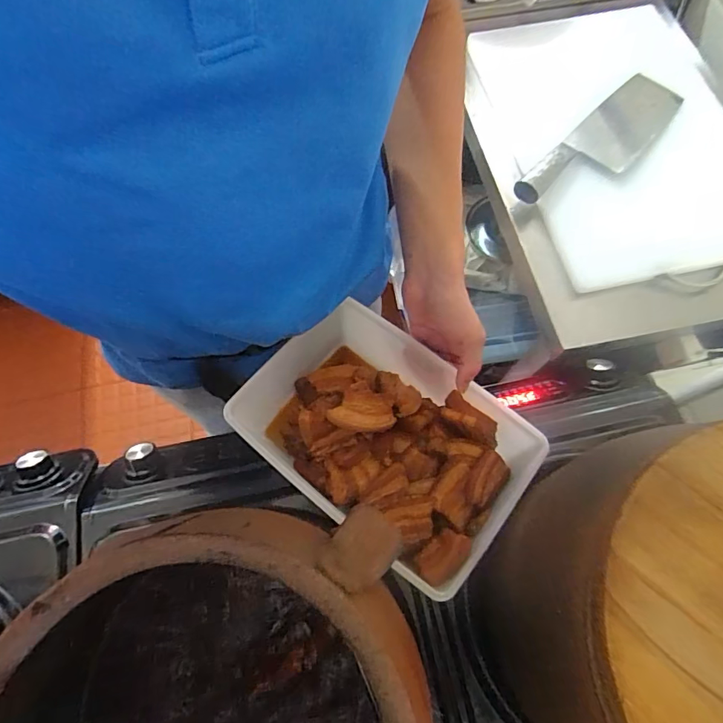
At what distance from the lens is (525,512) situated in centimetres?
38.9

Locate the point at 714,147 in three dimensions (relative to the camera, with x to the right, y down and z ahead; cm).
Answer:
(54.4, -32.9, 72.4)

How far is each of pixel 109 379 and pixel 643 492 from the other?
139.7 centimetres

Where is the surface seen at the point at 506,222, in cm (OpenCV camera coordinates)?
(20.5, -19.8, 66.6)

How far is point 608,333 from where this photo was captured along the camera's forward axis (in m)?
0.61

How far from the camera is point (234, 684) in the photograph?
37.6cm

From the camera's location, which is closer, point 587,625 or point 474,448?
point 587,625

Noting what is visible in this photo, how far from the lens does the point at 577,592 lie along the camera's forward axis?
0.882 feet

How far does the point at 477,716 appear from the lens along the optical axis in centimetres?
43.0

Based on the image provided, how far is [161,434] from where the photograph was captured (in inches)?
50.77

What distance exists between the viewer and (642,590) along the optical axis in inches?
9.56

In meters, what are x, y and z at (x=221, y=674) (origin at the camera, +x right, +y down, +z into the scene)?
(-0.113, 0.252, 0.378)

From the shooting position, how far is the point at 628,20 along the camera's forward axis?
826 millimetres

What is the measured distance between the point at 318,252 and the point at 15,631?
0.29 m

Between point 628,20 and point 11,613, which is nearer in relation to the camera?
point 11,613

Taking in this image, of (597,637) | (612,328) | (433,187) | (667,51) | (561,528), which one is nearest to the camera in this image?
(597,637)

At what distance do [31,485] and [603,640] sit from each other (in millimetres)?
566

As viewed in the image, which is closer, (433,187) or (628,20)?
(433,187)

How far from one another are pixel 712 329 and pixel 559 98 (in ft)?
1.67

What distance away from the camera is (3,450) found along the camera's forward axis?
4.542ft

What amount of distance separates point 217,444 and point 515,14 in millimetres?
859

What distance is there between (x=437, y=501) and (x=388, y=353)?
16.6 centimetres

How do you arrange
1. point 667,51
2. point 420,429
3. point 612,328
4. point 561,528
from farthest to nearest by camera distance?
point 667,51 > point 612,328 > point 420,429 > point 561,528
